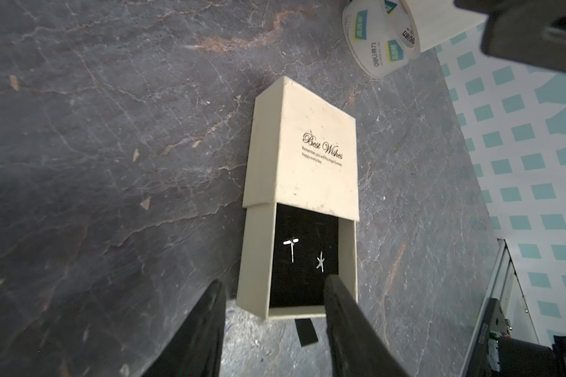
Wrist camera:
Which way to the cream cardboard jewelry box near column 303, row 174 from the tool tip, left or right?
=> right
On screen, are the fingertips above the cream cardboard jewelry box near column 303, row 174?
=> no
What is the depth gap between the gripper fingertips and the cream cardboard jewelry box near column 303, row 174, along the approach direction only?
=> 64 millimetres
